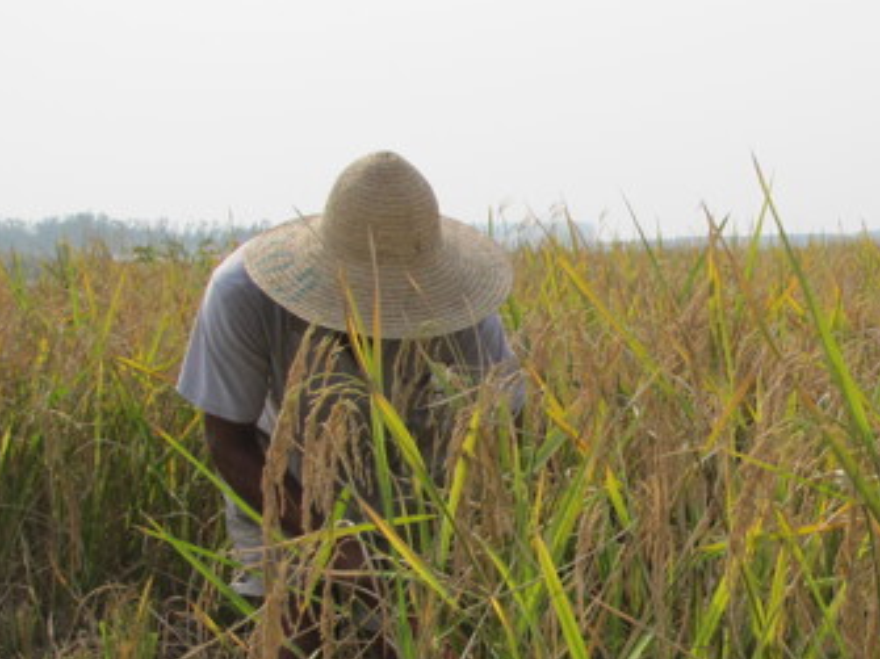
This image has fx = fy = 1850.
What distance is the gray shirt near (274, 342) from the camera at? 294.6 centimetres or so.
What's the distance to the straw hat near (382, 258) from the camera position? Its depth is about 283.3 centimetres.
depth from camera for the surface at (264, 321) I'd estimate 293.3 centimetres.
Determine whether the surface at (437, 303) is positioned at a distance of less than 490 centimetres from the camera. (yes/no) yes
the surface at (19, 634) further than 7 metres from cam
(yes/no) no
